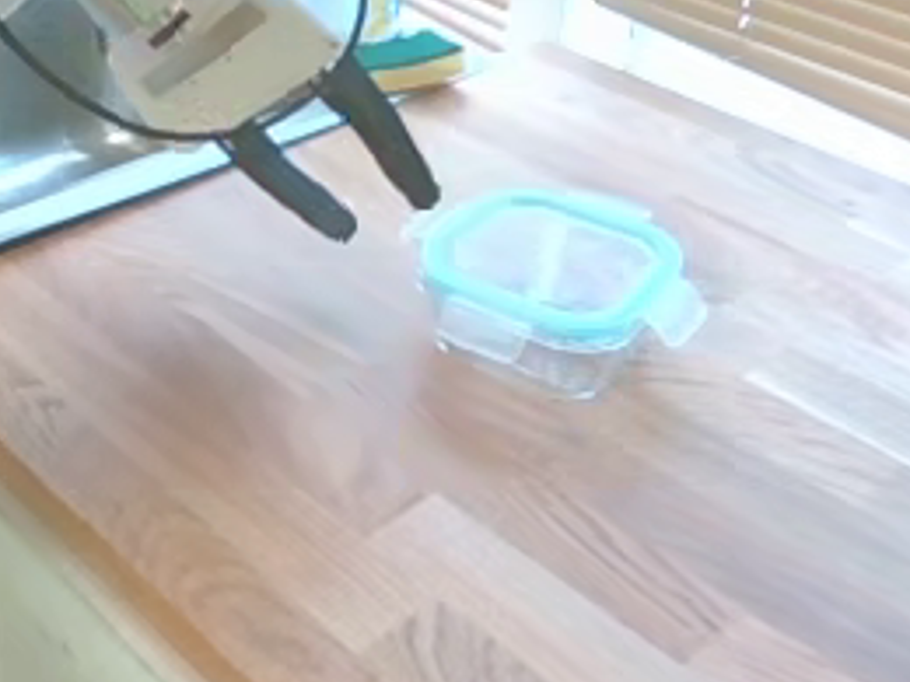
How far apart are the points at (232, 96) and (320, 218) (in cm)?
9.9
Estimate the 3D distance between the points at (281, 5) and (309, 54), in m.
0.03
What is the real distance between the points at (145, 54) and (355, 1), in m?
0.15
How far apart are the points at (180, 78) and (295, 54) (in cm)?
10.4
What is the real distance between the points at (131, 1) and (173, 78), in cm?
8.4
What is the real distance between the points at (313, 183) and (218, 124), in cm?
6.9
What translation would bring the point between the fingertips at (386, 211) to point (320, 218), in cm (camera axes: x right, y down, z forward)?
-3.8, 0.4, 2.6
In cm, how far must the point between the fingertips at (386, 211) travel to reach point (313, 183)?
5.3
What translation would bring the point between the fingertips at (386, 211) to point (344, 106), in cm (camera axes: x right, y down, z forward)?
-2.7, -5.6, -6.5
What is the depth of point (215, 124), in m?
0.81
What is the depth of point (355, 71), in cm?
73.8
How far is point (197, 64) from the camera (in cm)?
77.6
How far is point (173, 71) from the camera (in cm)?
80.0
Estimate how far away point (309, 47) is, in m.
0.70
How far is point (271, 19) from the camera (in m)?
0.71
